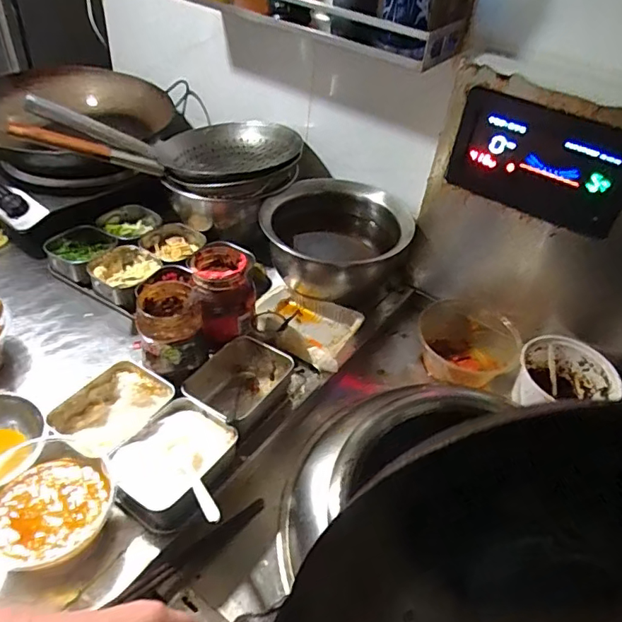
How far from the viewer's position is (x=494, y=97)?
0.719m

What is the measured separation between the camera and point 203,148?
1.033m

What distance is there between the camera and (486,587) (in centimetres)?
46.8

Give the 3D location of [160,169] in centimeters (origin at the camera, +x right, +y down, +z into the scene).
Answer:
(-26.1, -24.5, 88.4)

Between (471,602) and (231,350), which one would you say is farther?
(231,350)

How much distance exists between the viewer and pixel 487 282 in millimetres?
982

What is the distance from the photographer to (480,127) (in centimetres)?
74.5

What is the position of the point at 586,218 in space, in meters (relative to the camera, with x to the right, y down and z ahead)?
(0.394, -0.132, 0.730)

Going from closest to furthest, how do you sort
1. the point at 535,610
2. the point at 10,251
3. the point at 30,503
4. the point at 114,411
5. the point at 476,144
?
the point at 535,610, the point at 30,503, the point at 114,411, the point at 476,144, the point at 10,251

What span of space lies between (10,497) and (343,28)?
2.495 feet

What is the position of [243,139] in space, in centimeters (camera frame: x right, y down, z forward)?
(-13.9, -35.2, 104.8)

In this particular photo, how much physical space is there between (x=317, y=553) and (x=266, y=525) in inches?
10.49

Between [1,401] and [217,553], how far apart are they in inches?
13.26

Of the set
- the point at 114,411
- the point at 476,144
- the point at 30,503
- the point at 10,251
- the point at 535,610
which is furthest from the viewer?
the point at 10,251

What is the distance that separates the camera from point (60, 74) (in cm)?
116.7

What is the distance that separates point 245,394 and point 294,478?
14.0 cm

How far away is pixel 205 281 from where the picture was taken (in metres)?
0.694

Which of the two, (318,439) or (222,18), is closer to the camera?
(318,439)

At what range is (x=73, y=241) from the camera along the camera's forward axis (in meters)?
0.899

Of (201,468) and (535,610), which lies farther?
(201,468)

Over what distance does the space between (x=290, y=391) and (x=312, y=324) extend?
162 mm

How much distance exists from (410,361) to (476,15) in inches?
21.71

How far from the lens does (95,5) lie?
1.035m
